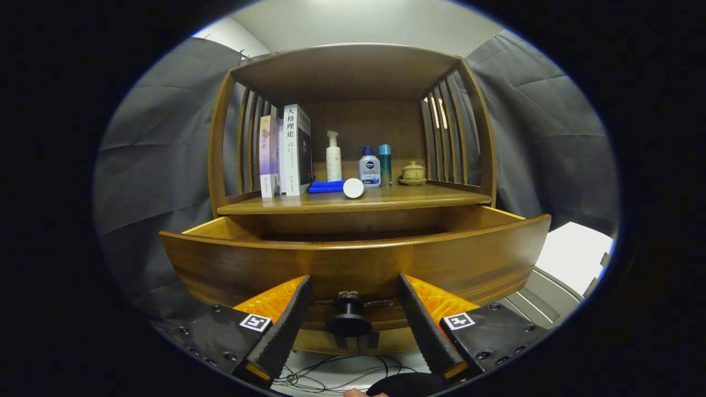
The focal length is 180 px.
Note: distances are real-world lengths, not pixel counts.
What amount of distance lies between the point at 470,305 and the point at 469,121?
115.6 centimetres

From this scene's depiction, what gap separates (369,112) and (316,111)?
186 millimetres

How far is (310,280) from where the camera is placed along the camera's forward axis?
137 millimetres

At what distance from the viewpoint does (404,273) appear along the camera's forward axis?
14.0cm

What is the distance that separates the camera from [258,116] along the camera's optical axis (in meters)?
0.396

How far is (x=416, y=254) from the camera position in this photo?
13.6 cm

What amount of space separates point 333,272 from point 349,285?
0.021m

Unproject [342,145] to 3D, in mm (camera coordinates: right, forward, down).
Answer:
(-50, 576, -231)

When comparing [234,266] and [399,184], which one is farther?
[399,184]

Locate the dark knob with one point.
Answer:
(349, 319)

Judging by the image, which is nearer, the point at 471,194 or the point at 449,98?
the point at 471,194

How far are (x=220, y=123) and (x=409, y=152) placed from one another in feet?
1.856

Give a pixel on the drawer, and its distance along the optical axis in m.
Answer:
(353, 264), 0.137 m

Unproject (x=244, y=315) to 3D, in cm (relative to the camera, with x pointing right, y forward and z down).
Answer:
(-5.9, 6.3, 6.6)

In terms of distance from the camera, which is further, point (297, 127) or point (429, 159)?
point (429, 159)

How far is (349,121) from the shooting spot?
56.0 centimetres

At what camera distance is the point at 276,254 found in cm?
13.4

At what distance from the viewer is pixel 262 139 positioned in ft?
1.212

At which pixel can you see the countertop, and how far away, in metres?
[353, 201], 0.300 metres

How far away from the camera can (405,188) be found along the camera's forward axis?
17.62 inches
